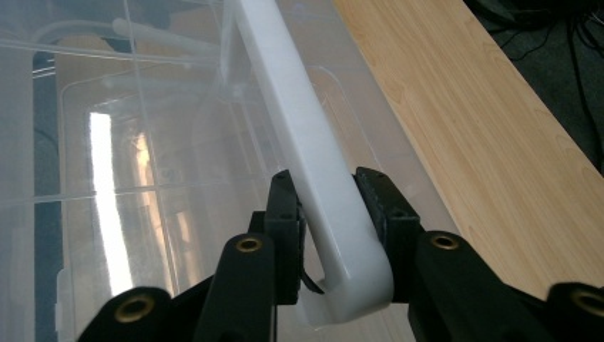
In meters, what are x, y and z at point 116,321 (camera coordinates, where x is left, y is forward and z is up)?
(0.032, 0.053, -0.026)

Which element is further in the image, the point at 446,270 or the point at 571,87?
the point at 571,87

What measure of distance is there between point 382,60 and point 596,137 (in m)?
1.21

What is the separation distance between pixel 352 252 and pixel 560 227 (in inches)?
14.88

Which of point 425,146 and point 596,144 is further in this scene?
point 596,144

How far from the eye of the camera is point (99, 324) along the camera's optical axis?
0.05 meters

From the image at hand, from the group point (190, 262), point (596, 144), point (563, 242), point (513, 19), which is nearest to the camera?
point (190, 262)

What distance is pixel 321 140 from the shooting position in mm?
96

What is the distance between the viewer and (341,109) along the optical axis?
0.39 meters

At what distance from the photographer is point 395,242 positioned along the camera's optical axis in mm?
78

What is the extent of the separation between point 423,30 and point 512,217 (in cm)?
28.5

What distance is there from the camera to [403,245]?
0.08 m

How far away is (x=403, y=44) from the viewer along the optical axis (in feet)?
1.44

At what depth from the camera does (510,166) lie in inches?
14.42

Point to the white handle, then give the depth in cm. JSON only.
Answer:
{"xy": [306, 156], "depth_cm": 9.3}

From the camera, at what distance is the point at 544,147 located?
1.239ft

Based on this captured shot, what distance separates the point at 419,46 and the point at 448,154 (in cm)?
17.2

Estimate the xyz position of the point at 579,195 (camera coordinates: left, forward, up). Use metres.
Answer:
(-0.321, 0.354, -0.028)
